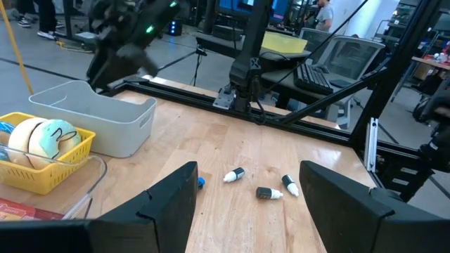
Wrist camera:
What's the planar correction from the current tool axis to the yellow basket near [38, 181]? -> Shift 27.2 centimetres to the left and 12.0 centimetres down.
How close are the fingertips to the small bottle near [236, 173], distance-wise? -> It measures 34.3 centimetres.
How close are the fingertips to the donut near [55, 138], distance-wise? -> It measures 34.1 centimetres.
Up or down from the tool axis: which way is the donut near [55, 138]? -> To aim directly at the donut near [55, 138], the end effector must shift, in its own frame, down.
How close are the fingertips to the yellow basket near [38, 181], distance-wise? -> It measures 34.2 centimetres.
